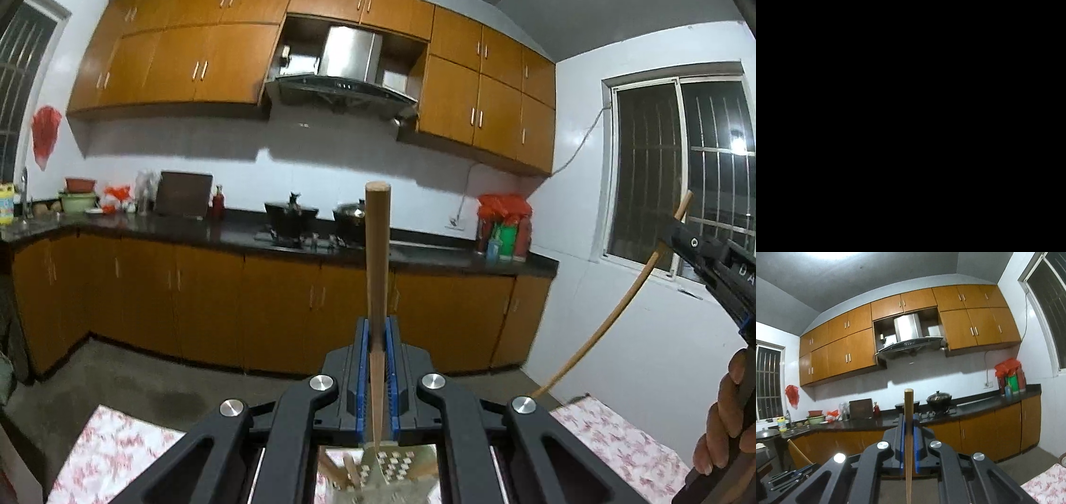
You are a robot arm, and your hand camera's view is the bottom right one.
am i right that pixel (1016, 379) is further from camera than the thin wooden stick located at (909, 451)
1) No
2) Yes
2
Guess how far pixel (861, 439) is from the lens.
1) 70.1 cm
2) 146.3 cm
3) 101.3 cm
2
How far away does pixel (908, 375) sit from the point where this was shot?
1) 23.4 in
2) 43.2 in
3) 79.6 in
3
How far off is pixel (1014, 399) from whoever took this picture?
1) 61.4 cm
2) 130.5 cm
2
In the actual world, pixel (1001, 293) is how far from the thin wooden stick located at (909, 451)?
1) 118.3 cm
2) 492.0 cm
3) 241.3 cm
3
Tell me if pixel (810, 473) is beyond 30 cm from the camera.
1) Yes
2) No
2
